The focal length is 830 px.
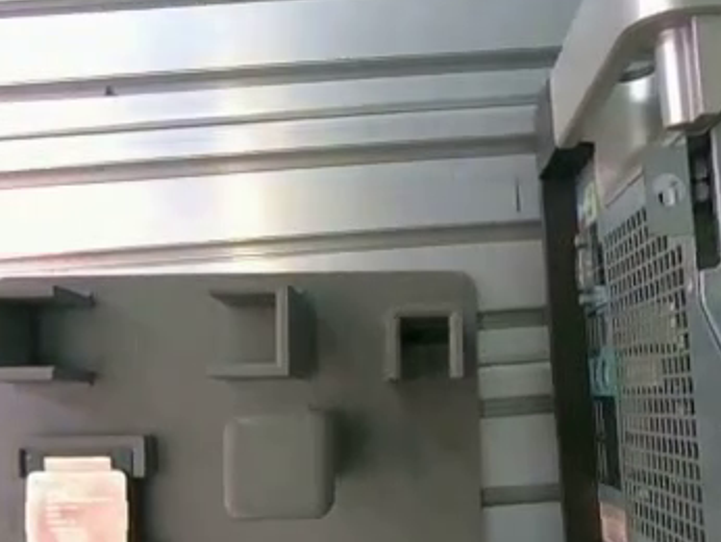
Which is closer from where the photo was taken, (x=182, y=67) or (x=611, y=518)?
(x=611, y=518)

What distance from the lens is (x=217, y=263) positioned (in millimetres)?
382

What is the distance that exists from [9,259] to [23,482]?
0.10 meters

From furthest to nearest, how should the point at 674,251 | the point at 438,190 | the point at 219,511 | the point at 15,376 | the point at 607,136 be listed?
1. the point at 438,190
2. the point at 219,511
3. the point at 15,376
4. the point at 607,136
5. the point at 674,251

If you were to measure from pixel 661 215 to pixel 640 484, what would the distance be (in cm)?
10.9

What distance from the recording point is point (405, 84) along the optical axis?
390 millimetres

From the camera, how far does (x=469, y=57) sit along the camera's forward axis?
0.39 m

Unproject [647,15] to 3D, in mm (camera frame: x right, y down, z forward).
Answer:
(75, -66, 217)

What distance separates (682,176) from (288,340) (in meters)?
0.17

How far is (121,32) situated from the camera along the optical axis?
401mm

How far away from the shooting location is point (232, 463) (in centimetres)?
22.5

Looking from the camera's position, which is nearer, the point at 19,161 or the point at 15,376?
the point at 15,376

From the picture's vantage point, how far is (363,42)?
15.50 inches

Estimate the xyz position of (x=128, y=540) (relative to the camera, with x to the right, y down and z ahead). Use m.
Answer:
(-0.098, 0.114, 0.345)

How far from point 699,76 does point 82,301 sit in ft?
0.88

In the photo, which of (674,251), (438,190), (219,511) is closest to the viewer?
(674,251)

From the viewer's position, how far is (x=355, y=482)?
357mm

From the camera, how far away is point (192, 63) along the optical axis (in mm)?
397

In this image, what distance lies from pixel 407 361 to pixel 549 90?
125 millimetres

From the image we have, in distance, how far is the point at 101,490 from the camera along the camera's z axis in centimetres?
34.8

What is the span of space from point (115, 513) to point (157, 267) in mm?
110

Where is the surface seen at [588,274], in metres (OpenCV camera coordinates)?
(0.094, 0.001, 0.337)

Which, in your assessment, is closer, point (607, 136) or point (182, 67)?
point (607, 136)
